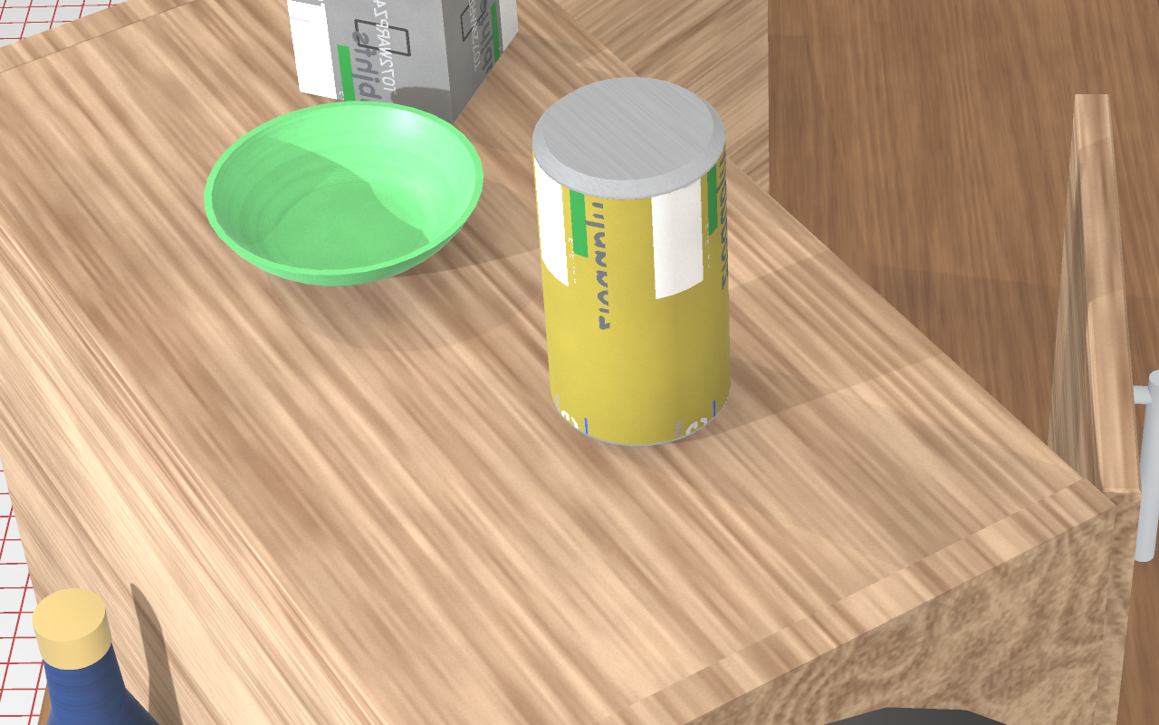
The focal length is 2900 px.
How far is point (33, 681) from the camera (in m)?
2.658
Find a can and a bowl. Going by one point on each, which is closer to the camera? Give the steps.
Can: at (634, 259), depth ≈ 98.4 cm
Bowl: at (344, 191), depth ≈ 116.1 cm
Compare the depths: 98.4 < 116.1
Closer to the camera: can
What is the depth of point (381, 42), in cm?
118.2
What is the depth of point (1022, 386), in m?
1.605
